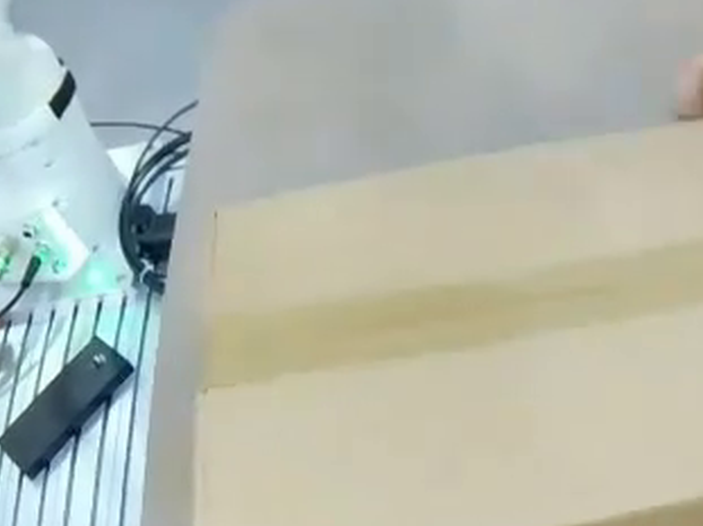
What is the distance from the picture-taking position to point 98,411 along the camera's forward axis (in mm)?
752

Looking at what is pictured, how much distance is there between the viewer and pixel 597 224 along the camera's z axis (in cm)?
44.4

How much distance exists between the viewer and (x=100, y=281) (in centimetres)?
84.4

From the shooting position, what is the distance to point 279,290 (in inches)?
18.09

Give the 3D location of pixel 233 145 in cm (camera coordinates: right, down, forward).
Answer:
(-10.8, -10.7, 72.4)

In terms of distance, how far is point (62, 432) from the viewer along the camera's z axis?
28.53 inches

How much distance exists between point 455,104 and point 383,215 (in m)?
0.250

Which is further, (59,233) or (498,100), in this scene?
(59,233)

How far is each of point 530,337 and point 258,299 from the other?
0.507ft

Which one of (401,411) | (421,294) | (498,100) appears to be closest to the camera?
(401,411)

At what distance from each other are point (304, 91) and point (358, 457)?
0.456 metres

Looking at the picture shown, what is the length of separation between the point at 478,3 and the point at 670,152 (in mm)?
400

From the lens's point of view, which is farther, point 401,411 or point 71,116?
point 71,116

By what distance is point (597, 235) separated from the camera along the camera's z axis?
17.31 inches

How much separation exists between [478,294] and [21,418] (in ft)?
1.715

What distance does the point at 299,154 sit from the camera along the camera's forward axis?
2.283ft

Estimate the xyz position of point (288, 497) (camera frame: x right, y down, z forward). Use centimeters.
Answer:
(-3.2, 11.0, 37.2)

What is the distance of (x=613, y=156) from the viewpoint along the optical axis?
47.6 cm

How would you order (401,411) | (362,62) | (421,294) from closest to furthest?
(401,411) → (421,294) → (362,62)

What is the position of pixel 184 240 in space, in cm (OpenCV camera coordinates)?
(-13.8, -2.0, 65.5)

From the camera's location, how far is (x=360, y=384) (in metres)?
0.409

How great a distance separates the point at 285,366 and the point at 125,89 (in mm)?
2233

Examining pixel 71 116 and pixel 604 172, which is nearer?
pixel 604 172
